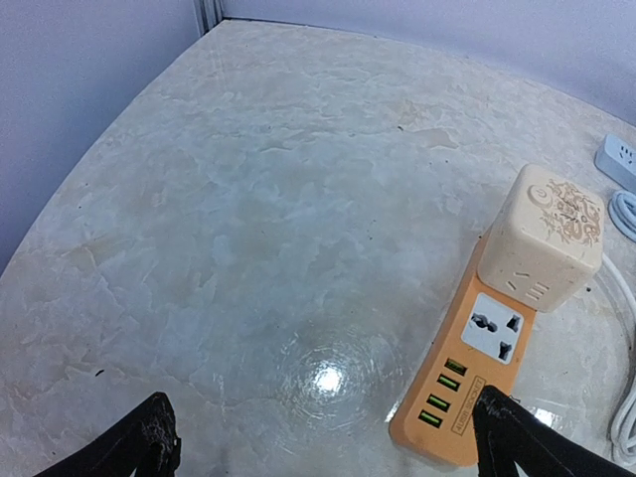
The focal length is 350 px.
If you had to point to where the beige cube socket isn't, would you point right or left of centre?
Left
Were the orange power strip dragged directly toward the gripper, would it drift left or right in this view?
Left
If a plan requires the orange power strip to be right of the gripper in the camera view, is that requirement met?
Yes
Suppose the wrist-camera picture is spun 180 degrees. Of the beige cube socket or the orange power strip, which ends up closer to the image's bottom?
The beige cube socket
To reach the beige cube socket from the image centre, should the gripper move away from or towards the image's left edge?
Away from
